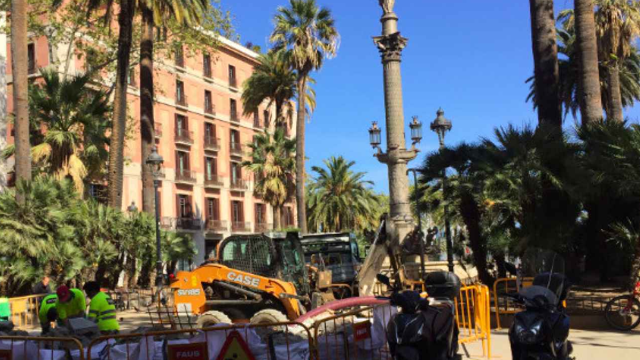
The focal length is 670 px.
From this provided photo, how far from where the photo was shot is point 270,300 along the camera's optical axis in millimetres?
12496

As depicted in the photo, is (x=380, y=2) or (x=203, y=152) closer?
(x=380, y=2)

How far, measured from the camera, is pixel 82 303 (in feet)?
29.0

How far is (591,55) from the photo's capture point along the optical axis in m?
16.3

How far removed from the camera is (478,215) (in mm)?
15171

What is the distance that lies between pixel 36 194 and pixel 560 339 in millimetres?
17887

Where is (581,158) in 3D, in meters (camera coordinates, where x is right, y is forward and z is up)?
(5.37, 14.11, 0.44)

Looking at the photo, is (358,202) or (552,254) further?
(358,202)

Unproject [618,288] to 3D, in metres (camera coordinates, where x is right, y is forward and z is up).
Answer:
(6.31, 14.48, -2.30)

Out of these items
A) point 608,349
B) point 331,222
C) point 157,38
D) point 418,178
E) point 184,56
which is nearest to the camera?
point 608,349

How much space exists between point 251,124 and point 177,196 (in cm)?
1144

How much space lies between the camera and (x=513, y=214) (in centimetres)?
1450

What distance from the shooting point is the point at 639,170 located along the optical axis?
12370 mm

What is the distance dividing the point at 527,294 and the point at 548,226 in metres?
8.38

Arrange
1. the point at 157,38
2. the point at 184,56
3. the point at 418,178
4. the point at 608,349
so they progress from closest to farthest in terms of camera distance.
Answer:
the point at 608,349, the point at 418,178, the point at 157,38, the point at 184,56

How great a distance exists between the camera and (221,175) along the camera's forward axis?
165ft

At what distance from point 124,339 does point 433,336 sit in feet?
10.4

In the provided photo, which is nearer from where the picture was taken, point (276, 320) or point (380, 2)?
point (276, 320)

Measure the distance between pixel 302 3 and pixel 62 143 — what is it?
770 inches

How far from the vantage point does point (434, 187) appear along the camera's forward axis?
1652 centimetres

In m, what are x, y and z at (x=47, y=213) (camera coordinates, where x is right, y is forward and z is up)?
(-8.44, 20.39, -1.04)

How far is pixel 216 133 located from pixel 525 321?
149 ft

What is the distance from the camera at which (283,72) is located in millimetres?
41520
